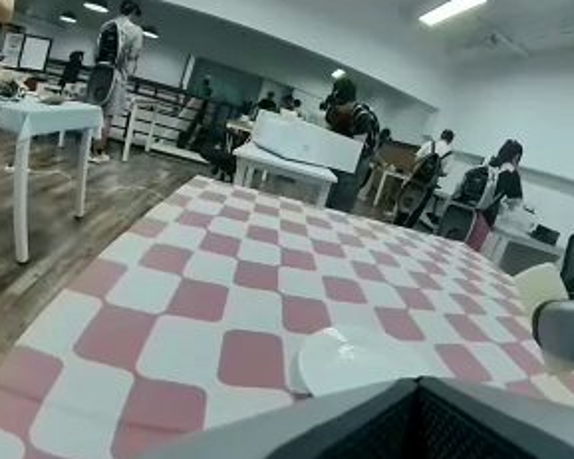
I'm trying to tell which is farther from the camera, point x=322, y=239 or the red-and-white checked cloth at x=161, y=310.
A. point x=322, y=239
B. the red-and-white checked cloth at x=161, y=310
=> A.
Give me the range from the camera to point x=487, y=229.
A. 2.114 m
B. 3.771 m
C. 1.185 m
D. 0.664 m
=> A.
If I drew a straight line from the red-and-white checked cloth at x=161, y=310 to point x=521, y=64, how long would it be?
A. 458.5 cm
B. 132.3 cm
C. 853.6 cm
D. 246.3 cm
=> A.
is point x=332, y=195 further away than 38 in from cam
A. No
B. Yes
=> B.
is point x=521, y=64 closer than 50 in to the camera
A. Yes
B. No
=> B.
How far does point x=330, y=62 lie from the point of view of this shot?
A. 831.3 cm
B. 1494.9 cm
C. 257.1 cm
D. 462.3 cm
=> D.
